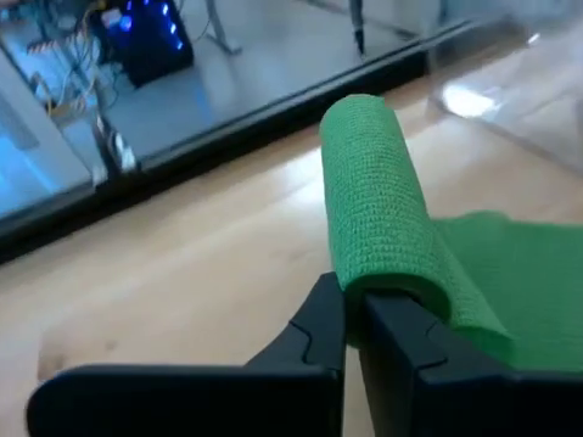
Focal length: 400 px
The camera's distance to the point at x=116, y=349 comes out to 6.8 inches.
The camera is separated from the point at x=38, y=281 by 8.6 inches.
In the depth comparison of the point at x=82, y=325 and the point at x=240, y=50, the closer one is the point at x=82, y=325.
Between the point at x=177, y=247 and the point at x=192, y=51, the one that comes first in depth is the point at x=177, y=247.
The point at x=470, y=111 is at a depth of 9.2 inches.
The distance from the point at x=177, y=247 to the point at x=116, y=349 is 2.3 inches.
